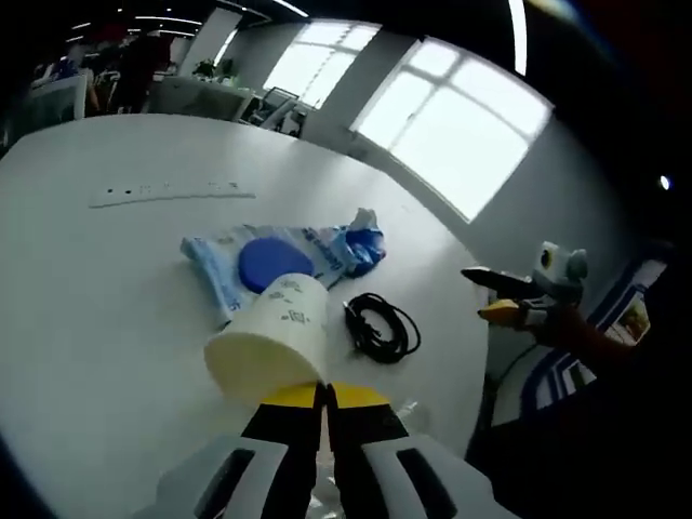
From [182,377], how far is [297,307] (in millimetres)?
129

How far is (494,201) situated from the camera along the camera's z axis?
160.7cm

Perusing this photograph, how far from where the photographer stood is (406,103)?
199.7cm

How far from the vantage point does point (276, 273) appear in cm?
26.0

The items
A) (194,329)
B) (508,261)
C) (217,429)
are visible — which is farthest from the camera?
(508,261)

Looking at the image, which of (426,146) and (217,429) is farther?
(426,146)

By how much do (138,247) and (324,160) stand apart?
71.6 centimetres

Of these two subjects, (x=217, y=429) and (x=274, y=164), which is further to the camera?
(x=274, y=164)

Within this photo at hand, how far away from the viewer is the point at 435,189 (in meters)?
2.025

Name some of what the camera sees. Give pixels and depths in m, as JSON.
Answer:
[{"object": "pouch", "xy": [222, 275], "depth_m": 0.209}, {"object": "white paper cup", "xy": [270, 335], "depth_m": 0.093}]

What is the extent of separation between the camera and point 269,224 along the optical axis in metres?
0.345

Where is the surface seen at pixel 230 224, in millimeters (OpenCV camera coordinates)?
(-149, -72, 299)

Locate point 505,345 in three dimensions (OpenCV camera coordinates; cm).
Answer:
(160.5, 66.3, 164.9)

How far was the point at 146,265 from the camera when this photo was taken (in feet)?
0.616

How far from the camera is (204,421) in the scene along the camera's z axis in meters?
0.133

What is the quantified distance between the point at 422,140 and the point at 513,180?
1048 mm

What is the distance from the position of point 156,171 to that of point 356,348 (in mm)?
443

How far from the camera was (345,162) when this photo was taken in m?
0.894
